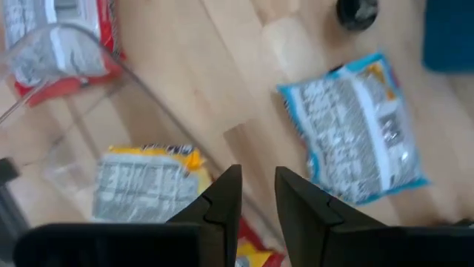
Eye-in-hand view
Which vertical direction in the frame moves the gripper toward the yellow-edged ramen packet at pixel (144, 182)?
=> down
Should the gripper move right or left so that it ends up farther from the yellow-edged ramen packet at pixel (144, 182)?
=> right
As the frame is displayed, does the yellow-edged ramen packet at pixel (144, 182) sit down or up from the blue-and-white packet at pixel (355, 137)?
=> down
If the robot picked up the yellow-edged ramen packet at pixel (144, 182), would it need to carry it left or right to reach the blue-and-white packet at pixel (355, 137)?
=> right
